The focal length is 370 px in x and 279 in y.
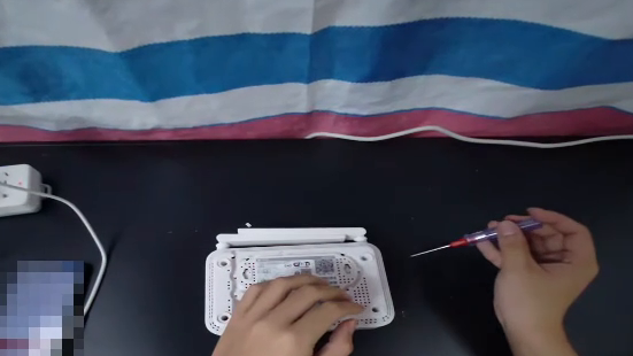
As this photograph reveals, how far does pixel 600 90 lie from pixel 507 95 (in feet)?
0.32

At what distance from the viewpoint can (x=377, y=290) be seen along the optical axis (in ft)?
1.12

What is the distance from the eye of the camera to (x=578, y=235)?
0.34m

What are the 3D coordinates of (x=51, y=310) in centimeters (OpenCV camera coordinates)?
(-29.2, 18.8, 35.0)

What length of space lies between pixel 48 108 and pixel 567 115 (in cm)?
62.9

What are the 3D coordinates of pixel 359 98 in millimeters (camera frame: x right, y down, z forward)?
(48, -116, 479)

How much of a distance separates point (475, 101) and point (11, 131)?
58.5 centimetres

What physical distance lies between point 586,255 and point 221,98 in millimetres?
422

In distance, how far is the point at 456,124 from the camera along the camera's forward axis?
0.54 meters

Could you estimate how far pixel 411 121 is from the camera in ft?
1.77

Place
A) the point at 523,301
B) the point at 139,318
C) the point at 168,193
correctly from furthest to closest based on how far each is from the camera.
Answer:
the point at 168,193, the point at 139,318, the point at 523,301

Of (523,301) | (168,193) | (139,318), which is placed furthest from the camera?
(168,193)

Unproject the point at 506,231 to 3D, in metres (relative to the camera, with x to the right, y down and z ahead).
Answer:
(0.181, 0.068, 0.357)

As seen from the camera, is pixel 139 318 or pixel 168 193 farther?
pixel 168 193

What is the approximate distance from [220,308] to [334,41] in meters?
0.35

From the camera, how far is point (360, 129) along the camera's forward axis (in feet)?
1.77

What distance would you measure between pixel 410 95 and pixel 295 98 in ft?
0.45

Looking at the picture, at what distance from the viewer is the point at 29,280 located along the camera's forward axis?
14.15 inches

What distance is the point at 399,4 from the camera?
38.0 cm

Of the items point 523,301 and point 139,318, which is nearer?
point 523,301

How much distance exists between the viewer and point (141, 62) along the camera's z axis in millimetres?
381

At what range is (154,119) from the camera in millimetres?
463
